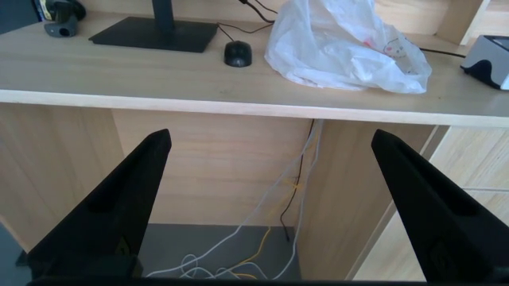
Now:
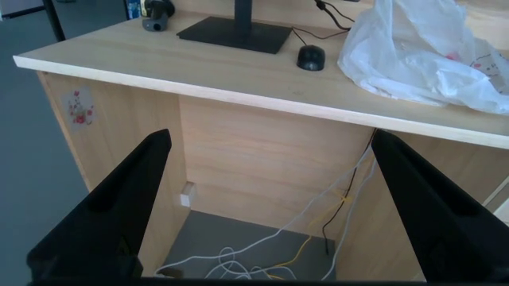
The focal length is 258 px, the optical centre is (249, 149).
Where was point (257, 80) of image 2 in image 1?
[182, 83]
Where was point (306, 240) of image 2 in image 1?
[267, 231]
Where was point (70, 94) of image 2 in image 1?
out of view
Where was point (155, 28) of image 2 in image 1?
[62, 33]
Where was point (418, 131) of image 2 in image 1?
[343, 117]
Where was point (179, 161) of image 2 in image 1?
hidden
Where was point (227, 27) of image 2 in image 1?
[149, 28]
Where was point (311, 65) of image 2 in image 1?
[238, 61]
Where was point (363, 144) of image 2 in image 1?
[306, 132]
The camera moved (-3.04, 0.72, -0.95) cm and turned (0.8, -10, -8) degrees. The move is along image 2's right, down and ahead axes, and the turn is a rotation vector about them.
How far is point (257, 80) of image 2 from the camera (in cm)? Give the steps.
In image 1: (182, 83)
Lens distortion: small
Corrected for the turn = (182, 83) rotated by (-0.8, 10, 8) degrees = (238, 83)
Parallax in x = 238 - 257 = -19 px
Pixels from centre = 238 - 249 = -11 px
Depth = (focal length * move right - pixels from centre * move ahead) / parallax = (258 * (-3.04) - (-11) * (-0.95)) / (-19) = (-784.32 - 10.45) / (-19) = -794.77 / (-19) = 41.8 cm
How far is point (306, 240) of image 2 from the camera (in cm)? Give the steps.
In image 1: (267, 231)
Lens distortion: small
Corrected for the turn = (267, 231) rotated by (-0.8, 10, 8) degrees = (301, 242)
Parallax in x = 301 - 306 = -5 px, too small to triangulate
Depth by eye ≈ 119.4 cm
